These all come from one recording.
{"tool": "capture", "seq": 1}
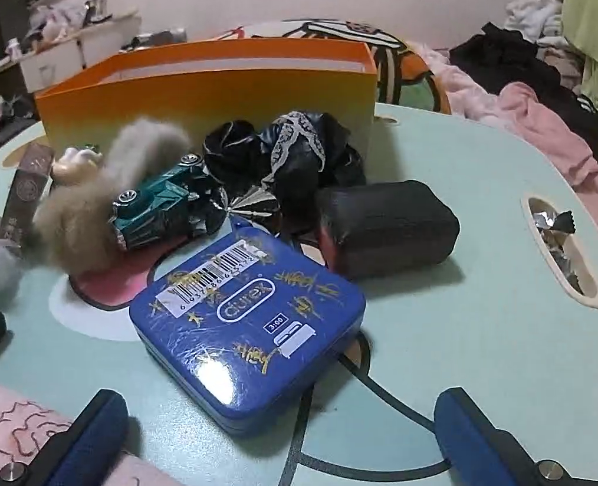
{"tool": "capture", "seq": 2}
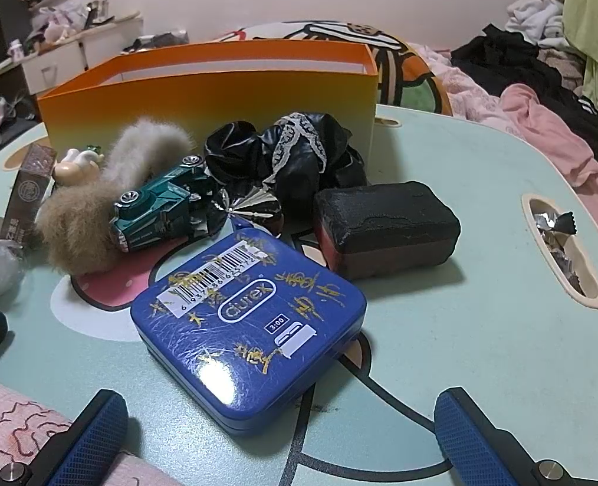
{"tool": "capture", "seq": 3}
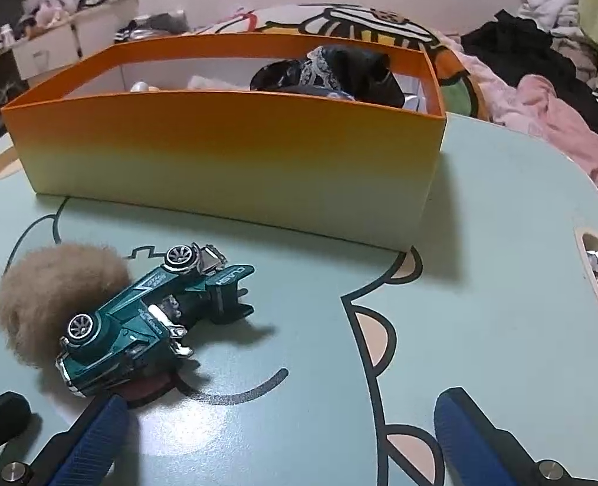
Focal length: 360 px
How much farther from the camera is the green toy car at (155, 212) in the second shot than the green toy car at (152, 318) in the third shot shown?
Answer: 4.9 centimeters
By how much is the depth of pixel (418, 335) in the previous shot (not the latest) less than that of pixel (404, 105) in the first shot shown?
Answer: 21.6 centimeters
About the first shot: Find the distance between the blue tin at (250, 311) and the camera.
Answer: about 11.6 centimeters
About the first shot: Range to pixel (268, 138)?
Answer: about 17.0 centimeters
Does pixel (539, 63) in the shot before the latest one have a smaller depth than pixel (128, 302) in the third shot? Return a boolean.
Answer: false
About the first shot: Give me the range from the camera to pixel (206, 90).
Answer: about 19.4 centimeters
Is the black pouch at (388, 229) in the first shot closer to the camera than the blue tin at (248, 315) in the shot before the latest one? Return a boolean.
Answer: false
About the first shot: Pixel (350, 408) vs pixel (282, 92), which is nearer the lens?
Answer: pixel (350, 408)
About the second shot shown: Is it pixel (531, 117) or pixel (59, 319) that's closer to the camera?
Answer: pixel (59, 319)
